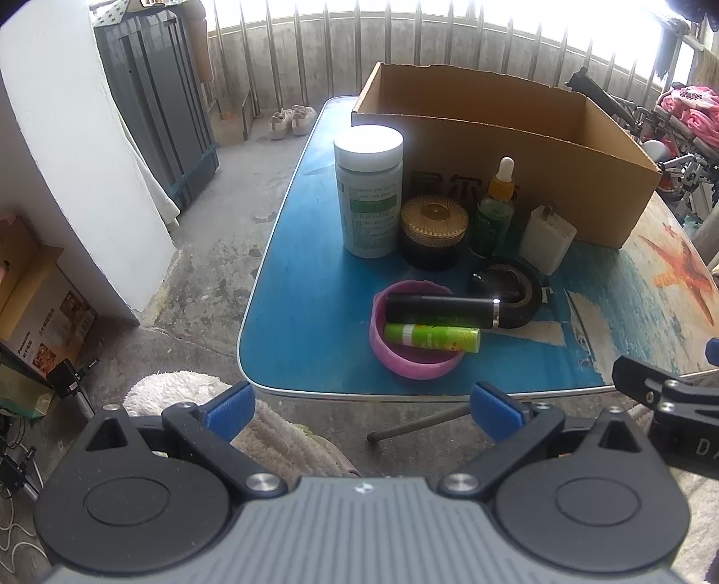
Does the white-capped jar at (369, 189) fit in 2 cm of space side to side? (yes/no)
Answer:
no
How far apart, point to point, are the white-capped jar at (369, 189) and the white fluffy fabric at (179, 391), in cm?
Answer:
21.9 cm
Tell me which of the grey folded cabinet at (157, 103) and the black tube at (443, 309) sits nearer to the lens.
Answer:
the black tube
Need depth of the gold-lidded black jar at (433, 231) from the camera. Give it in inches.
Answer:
10.0 in
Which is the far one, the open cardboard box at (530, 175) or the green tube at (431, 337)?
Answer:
the open cardboard box
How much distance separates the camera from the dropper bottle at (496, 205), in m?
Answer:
0.250 m
